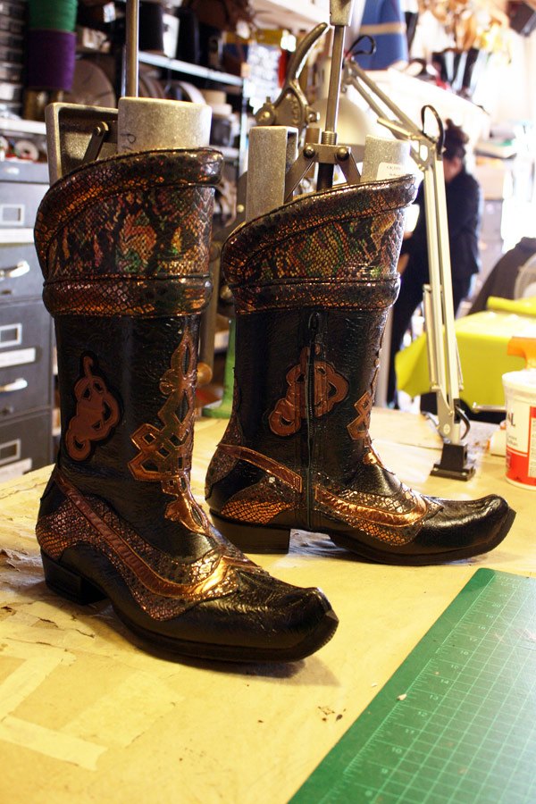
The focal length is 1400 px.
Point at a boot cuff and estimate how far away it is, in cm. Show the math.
Location: (322, 249)
Endpoints: (228, 281), (403, 222)
Apparent span = sqrt((403 - 228)^2 + (281 - 222)^2) = 185 px
Actual span ≈ 16.9 cm
Distance = focal length * actual span / apparent span = 1400 * 16.9 / 185 = 127.9 cm
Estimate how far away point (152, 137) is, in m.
1.123
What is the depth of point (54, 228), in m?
1.136
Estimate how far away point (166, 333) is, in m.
1.133
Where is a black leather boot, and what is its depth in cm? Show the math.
Location: (146, 418)
Endpoints: (100, 164), (189, 654)
Apparent span = sqrt((189 - 100)^2 + (654 - 164)^2) = 498 px
Actual span ≈ 40.3 cm
Distance = focal length * actual span / apparent span = 1400 * 40.3 / 498 = 113.3 cm
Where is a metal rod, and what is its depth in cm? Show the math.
Location: (332, 107)
Endpoints: (322, 189), (341, 25)
Apparent span = sqrt((341 - 322)^2 + (189 - 25)^2) = 165 px
Actual span ≈ 15.9 cm
Distance = focal length * actual span / apparent span = 1400 * 15.9 / 165 = 134.9 cm
